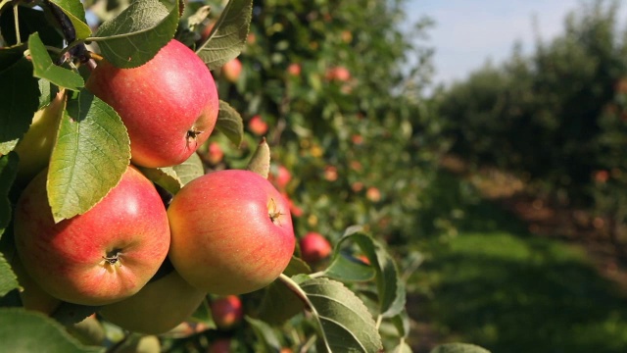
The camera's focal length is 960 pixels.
Guess how far the ripe red apple @ x=93, y=241 is from the lens. (in meters) Use a full sentence.
Answer:
The distance from the camera to the ripe red apple @ x=93, y=241 comes out to 0.459 m.
What's the distance between the ripe red apple @ x=93, y=241 and the green leaf @ x=86, y=156 (meters)? Use a full sentence.
Answer:
Measured point to point, the ripe red apple @ x=93, y=241 and the green leaf @ x=86, y=156 are 0.043 m apart.
How much is the distance from the surface at x=53, y=271 to the surface at x=136, y=141 (meters)? Use a full sentence.
Answer:
Taking depth into account, the surface at x=53, y=271 and the surface at x=136, y=141 are 0.075 m apart.
how far is the surface at x=203, y=209 from the surface at x=221, y=269 in real life
(in meters) Use a full sentence.
Answer:
The distance from the surface at x=221, y=269 to the surface at x=203, y=209 is 0.032 m.
